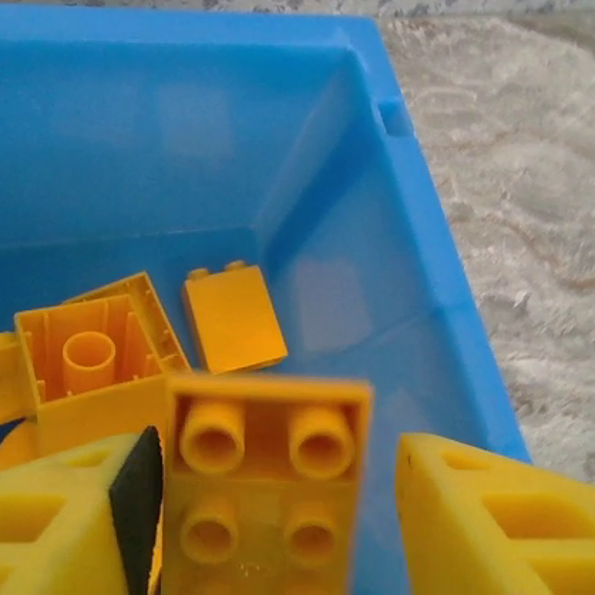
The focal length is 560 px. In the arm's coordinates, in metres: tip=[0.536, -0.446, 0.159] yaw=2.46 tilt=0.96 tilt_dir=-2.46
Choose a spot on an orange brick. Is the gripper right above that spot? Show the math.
Orange brick: at (262, 446)
Where the gripper would land: (270, 465)
Offset right in the picture ≈ -0.001 m
Offset up in the picture ≈ 0.003 m
Picture right, in the arm's axes = (cos(yaw), sin(yaw)) = (cos(2.46), sin(2.46)) = (-0.777, 0.630)
Picture up, in the arm's axes = (-sin(yaw), cos(yaw)) = (-0.630, -0.777)
Move = offset right × picture right + offset up × picture up = -0.001 × (-0.777, 0.630) + 0.003 × (-0.630, -0.777) = (-0.001, -0.003) m
Target = tip + move = (0.536, -0.446) + (-0.001, -0.003) = (0.535, -0.449) m
Length of the move = √((-0.001)² + (-0.003)²) = 0.003 m
Lined up (within 0.02 m)? 0.003 < 0.02, so yes
